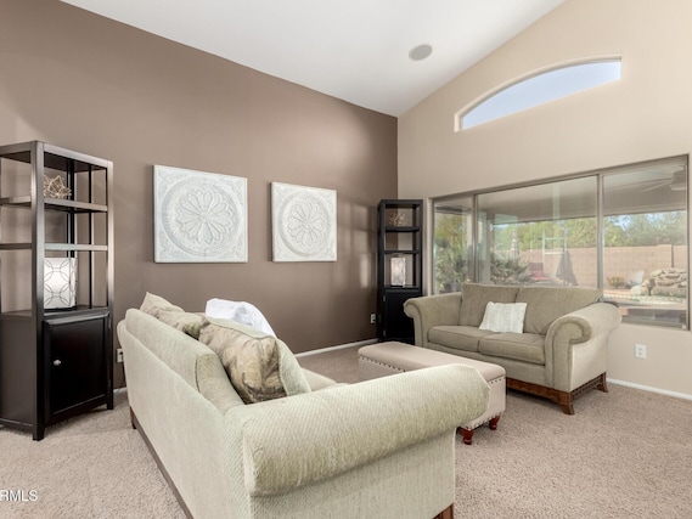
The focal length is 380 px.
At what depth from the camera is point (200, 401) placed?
128 cm

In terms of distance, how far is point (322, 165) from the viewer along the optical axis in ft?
15.7

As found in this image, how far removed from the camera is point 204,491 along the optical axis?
1.37 m

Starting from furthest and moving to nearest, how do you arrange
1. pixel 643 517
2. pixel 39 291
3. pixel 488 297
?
1. pixel 488 297
2. pixel 39 291
3. pixel 643 517

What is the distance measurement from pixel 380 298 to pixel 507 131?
8.27 ft

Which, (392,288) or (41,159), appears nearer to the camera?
(41,159)

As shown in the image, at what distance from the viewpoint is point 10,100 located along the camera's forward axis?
281 centimetres

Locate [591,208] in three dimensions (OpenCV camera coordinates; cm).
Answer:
(247, -51, 390)

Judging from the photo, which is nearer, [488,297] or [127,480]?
[127,480]

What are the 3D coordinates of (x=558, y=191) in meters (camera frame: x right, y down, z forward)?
(2.28, -0.73, 4.14)

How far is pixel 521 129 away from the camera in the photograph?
4318 mm

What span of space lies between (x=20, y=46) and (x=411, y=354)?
3.72 metres

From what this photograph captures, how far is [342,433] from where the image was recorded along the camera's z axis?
1.08m

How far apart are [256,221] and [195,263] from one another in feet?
2.62

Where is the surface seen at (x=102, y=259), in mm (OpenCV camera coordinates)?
(-2072, 0, 3231)

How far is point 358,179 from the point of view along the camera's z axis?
5.17 metres

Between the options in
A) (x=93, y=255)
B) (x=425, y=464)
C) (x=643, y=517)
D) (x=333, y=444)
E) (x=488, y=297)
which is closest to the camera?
(x=333, y=444)

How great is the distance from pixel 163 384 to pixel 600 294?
11.5 ft

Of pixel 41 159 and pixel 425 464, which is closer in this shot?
pixel 425 464

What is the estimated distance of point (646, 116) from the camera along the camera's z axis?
3.43 meters

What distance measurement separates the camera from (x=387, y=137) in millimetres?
5580

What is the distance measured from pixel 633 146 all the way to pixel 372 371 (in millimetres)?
3113

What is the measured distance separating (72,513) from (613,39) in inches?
209
